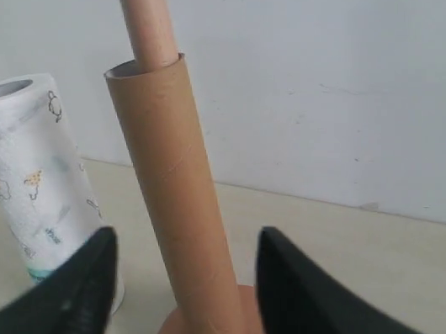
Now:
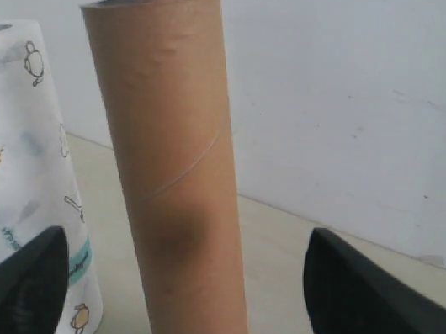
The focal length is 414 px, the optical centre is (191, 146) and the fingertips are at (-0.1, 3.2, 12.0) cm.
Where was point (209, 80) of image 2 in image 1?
[184, 108]
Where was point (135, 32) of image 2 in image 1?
[141, 89]
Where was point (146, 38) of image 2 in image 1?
[147, 91]
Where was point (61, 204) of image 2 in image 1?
[85, 206]
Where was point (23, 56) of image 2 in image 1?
[48, 102]
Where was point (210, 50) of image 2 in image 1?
[183, 91]
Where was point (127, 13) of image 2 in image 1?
[135, 80]
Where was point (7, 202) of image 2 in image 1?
[47, 209]
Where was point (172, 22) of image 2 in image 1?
[161, 80]
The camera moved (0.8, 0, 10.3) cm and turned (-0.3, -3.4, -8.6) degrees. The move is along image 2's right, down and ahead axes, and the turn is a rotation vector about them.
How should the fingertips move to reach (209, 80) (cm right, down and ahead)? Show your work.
Same point in image 1: (184, 108)
Lens distortion: small
Corrected for the turn = (184, 108) rotated by (0.3, 3.4, 8.6) degrees = (214, 107)
Disparity in y = 107 - 80 = 27 px
Pixels from centre = 107 - 146 = -39 px
Depth = (focal length * move down - pixels from centre * move ahead) / disparity = (414 * 0 - (-39) * 10.3) / 27 = (0 - (-401.7)) / 27 = 401.7 / 27 = 14.9 cm
Right of the camera = (x - centre x) * depth / focal length = (209 - 191) * 14.9 / 414 = 0.6 cm
Down from the camera = (y - centre y) * depth / focal length = (80 - 146) * 14.9 / 414 = -2.4 cm
From the fingertips = (right, down, depth) - fingertips = (0.6, -2.4, 14.9) - (-0.1, 3.2, 12.0) = (0.7, -5.6, 2.9) cm
Is that point where the fingertips would close? no
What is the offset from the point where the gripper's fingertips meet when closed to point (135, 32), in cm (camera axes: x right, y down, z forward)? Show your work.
Same point in image 1: (141, 89)
Lens distortion: small
Corrected for the turn = (141, 89) rotated by (0.3, 3.4, 8.6) degrees = (175, 82)
Disparity in y = 82 - 32 = 50 px
Pixels from centre = 82 - 146 = -64 px
Depth = (focal length * move down - pixels from centre * move ahead) / disparity = (414 * 0 - (-64) * 10.3) / 50 = (0 - (-659.2)) / 50 = 659.2 / 50 = 13.2 cm
Right of the camera = (x - centre x) * depth / focal length = (135 - 191) * 13.2 / 414 = -1.8 cm
Down from the camera = (y - centre y) * depth / focal length = (32 - 146) * 13.2 / 414 = -3.6 cm
From the fingertips = (right, down, depth) - fingertips = (-1.8, -3.6, 13.2) - (-0.1, 3.2, 12.0) = (-1.7, -6.8, 1.2) cm
Is that point where the fingertips would close? no
